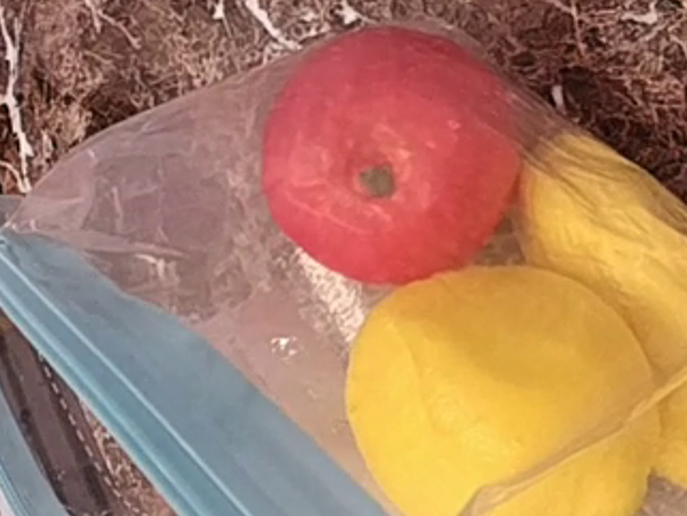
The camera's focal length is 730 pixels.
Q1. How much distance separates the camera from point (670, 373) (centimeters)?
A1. about 15.4 cm

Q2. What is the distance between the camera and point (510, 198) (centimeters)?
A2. about 18.1 cm

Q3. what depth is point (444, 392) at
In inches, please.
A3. about 5.9 in

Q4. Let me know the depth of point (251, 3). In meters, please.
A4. about 0.307 m

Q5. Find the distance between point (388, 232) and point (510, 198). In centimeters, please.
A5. about 3.2 cm

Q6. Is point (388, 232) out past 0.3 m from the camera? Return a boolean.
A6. false

